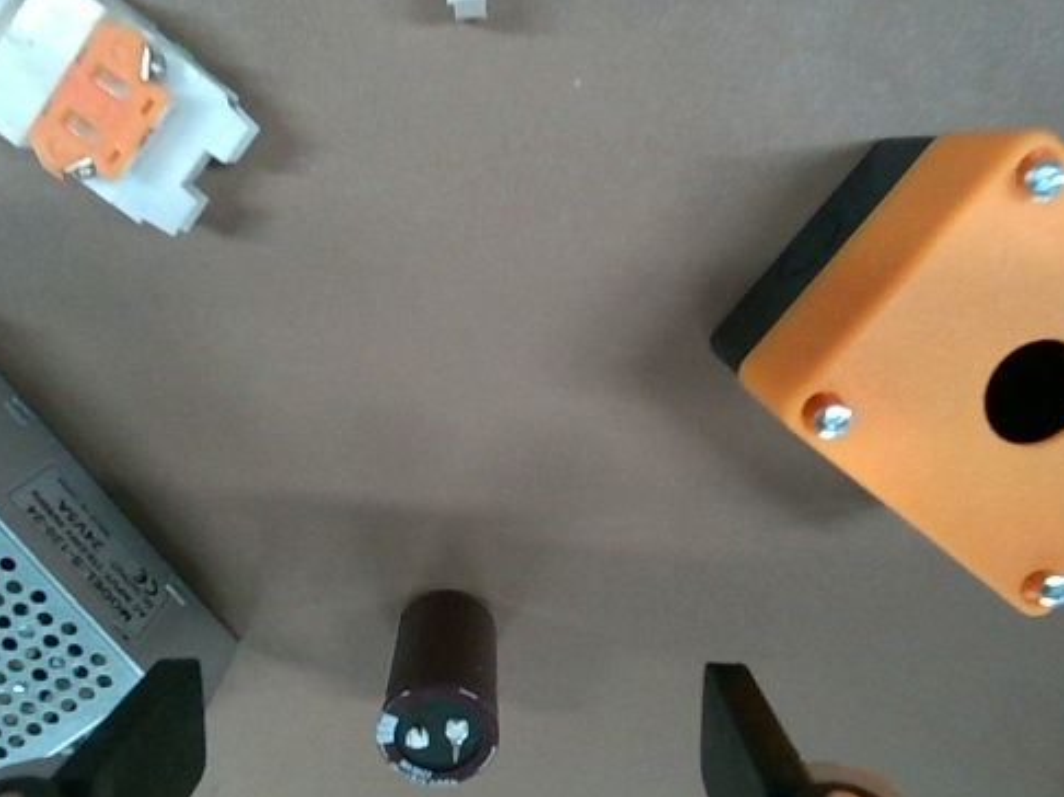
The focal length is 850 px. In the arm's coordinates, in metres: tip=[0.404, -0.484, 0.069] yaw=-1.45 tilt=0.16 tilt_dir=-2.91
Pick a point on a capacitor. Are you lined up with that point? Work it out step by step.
Capacitor: at (438, 725)
Spot straight below the gripper: (464, 539)
Error right in the image ≈ -0.005 m
Error up in the image ≈ -0.028 m
Image right, in the arm's axes = (cos(yaw), sin(yaw)) = (cos(-1.45), sin(-1.45)) = (0.121, -0.993)
Image up, in the arm's axes = (-sin(yaw), cos(yaw)) = (0.993, 0.121)
Move = error right × image right + error up × image up = -0.005 × (0.121, -0.993) + (-0.028) × (0.993, 0.121) = (-0.028, 0.002) m
Goal = tip + move = (0.404, -0.484) + (-0.028, 0.002) = (0.376, -0.482) m
Length of the move = √((-0.028)² + 0.002²) = 0.028 m
Lined up (within 0.02 m)? 0.028 ≥ 0.02, so no
